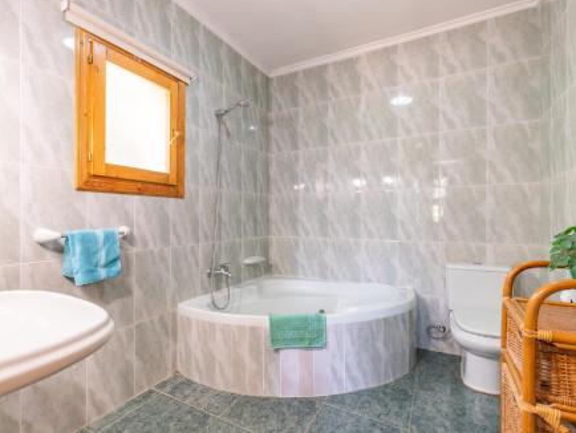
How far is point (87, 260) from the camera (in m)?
1.619
